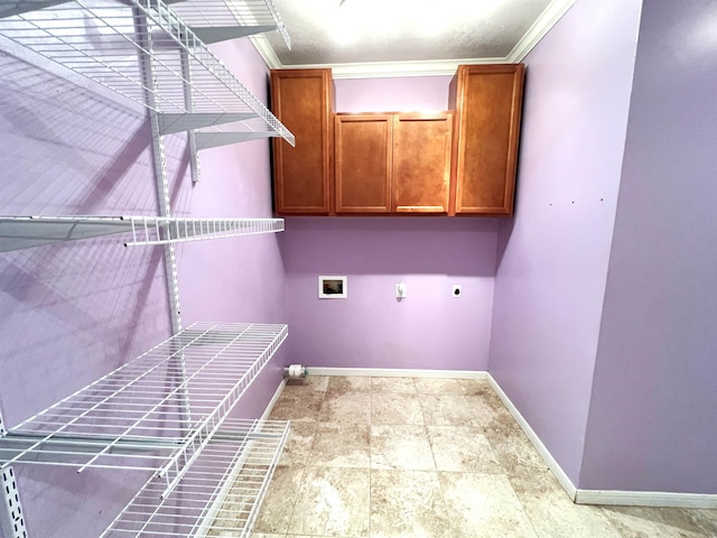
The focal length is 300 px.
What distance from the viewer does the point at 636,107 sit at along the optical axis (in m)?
1.16

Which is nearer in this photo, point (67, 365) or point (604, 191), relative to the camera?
point (67, 365)

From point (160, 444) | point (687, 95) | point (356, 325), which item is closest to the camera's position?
point (160, 444)

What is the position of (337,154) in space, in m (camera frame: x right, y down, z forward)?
(-0.15, -0.81, 2.11)

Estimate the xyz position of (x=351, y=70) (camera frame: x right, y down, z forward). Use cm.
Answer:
(-5, -148, 222)

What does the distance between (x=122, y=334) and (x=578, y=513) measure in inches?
80.6

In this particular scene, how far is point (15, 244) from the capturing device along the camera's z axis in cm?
52

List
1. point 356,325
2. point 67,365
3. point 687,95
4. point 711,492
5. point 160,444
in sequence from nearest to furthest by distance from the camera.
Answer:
1. point 160,444
2. point 67,365
3. point 687,95
4. point 711,492
5. point 356,325

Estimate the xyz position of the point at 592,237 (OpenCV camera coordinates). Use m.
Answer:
(1.07, -0.15, 1.37)

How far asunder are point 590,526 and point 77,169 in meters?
2.31

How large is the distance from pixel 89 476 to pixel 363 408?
1.69 metres

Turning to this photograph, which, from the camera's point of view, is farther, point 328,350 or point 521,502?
point 328,350

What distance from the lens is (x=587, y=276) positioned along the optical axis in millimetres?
1392

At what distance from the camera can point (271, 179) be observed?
2.16m

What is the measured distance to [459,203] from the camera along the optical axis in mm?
2133

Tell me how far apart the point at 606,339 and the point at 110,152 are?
76.2 inches

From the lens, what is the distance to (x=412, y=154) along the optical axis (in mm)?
2096

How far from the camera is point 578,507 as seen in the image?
144 centimetres

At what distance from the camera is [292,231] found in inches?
97.8

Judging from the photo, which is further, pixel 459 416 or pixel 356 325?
pixel 356 325

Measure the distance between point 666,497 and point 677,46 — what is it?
78.4 inches

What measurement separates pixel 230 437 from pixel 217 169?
44.6 inches

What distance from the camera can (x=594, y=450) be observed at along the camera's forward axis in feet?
4.64
